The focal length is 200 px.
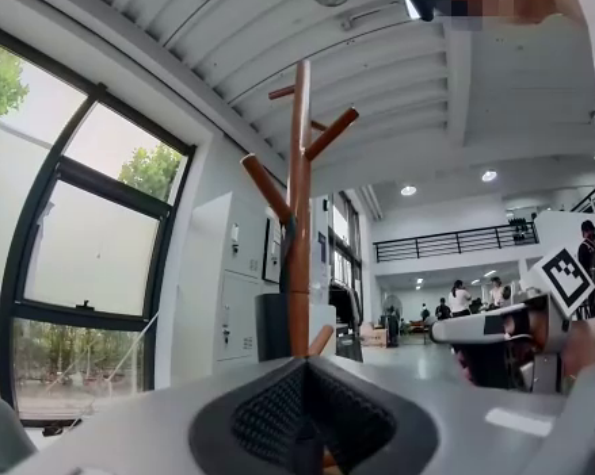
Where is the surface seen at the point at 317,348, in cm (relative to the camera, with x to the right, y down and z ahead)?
(2.3, 13.2, 22.0)

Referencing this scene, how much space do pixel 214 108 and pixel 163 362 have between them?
6.407 feet

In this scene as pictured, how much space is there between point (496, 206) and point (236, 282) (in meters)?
8.337

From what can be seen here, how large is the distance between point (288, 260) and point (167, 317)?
1.316 meters

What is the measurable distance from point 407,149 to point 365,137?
50.0 centimetres

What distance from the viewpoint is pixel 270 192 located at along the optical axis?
0.702ft

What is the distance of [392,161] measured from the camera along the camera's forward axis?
2.191 meters

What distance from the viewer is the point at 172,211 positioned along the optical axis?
1.478 meters

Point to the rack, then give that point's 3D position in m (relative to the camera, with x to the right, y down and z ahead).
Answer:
(301, 214), at (0.005, -0.028, 0.246)

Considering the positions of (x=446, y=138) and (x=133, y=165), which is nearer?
(x=133, y=165)

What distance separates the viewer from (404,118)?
5.865 feet

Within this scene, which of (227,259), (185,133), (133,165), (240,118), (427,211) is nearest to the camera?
(227,259)

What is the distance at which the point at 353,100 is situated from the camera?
166.4 cm

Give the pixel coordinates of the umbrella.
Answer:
[273,328]

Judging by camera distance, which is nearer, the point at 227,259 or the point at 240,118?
the point at 227,259

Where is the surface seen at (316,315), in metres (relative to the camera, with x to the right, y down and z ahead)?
(0.166, 0.701, 1.727)

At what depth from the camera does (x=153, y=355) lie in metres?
1.107

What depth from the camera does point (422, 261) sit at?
18.811ft

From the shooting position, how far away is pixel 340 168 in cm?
258.3
